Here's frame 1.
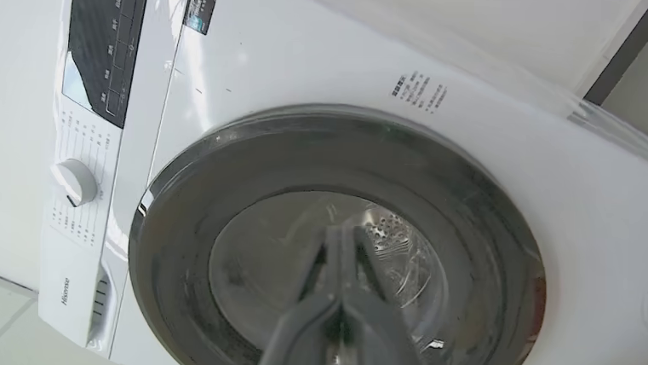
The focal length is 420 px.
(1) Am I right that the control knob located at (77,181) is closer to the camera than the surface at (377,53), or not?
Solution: no
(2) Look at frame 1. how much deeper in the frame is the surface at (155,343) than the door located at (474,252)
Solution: That's about 17.0 centimetres.
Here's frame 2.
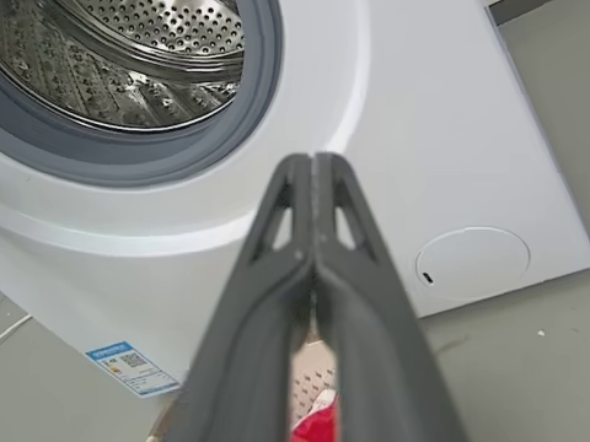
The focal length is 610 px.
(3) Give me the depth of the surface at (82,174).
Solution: Roughly 61.9 centimetres.
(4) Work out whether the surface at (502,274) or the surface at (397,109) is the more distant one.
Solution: The surface at (502,274).
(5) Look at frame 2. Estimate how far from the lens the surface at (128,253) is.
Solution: It's 66.3 centimetres away.
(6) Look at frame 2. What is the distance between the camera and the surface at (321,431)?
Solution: I'd estimate 59.5 centimetres.
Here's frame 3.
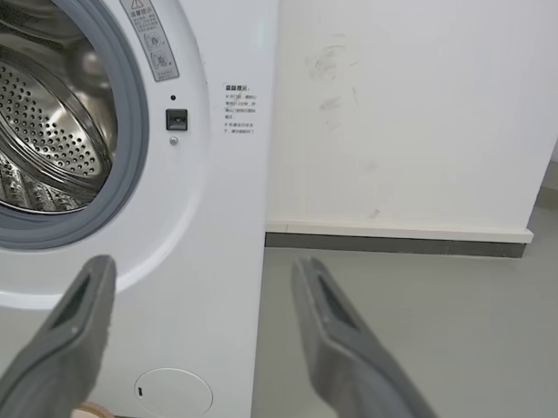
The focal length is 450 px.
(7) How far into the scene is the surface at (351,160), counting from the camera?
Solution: Roughly 110.8 centimetres from the viewpoint.
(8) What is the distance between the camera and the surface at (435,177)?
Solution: About 113.5 centimetres.
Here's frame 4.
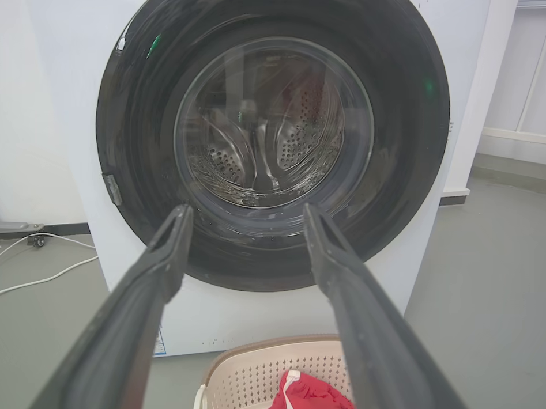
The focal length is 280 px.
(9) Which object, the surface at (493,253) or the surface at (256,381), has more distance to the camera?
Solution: Looks like the surface at (493,253).
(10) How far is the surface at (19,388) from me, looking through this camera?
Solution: 55.9 centimetres.
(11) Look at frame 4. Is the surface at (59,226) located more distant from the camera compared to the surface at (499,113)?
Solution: no
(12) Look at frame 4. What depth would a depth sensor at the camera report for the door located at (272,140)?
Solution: Maybe 48.1 centimetres.
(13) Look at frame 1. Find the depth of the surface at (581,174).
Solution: It's about 41.7 centimetres away.
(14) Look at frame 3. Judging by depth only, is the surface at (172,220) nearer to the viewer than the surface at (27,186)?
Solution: yes
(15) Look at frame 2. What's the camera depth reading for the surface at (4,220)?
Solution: About 65.2 centimetres.
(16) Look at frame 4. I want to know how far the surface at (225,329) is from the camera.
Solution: That's 59.1 centimetres.
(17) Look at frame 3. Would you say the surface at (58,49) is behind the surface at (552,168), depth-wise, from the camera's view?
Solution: no
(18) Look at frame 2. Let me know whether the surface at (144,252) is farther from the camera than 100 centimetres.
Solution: no
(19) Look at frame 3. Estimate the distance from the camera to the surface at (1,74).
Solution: I'd estimate 77.6 centimetres.
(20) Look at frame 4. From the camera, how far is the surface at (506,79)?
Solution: Roughly 150.8 centimetres.
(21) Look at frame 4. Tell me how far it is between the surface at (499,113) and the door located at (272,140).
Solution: Around 172.8 centimetres.
